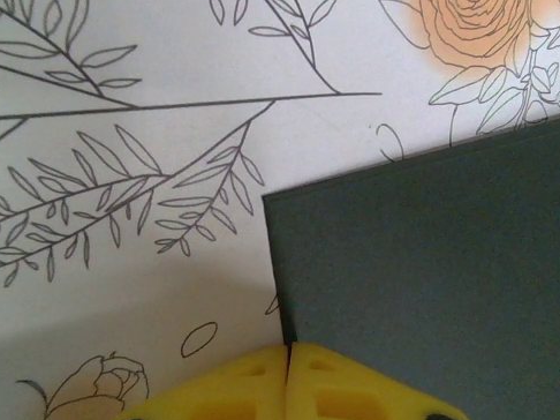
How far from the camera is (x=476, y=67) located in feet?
0.335

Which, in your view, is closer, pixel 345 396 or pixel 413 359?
pixel 345 396

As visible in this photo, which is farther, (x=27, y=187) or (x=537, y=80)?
(x=537, y=80)

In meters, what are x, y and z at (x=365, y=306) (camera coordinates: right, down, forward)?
(0.019, 0.021, 0.101)

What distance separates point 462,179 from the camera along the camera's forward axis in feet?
0.348

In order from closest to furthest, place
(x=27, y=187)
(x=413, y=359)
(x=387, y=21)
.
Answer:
(x=27, y=187) → (x=387, y=21) → (x=413, y=359)

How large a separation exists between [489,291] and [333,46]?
77 millimetres

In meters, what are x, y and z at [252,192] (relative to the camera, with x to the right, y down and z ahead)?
(-0.005, -0.003, 0.083)

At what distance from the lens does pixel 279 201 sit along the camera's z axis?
0.282ft

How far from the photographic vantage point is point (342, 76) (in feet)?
0.284

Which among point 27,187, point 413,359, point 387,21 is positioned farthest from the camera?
point 413,359

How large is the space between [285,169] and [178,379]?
0.146ft

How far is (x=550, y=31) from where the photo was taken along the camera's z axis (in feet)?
0.364

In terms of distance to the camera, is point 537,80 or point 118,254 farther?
point 537,80

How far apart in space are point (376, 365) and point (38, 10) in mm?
97

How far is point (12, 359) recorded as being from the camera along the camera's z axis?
0.070m

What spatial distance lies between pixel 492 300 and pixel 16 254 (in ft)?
0.367

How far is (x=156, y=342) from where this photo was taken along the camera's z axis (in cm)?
8.1

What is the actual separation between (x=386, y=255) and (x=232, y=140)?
1.76 inches

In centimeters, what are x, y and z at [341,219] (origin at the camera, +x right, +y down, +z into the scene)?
(1.3, 0.2, 9.3)

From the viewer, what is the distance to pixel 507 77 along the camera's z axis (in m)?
0.107

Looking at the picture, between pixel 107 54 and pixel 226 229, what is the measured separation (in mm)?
35

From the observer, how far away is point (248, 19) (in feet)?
0.249
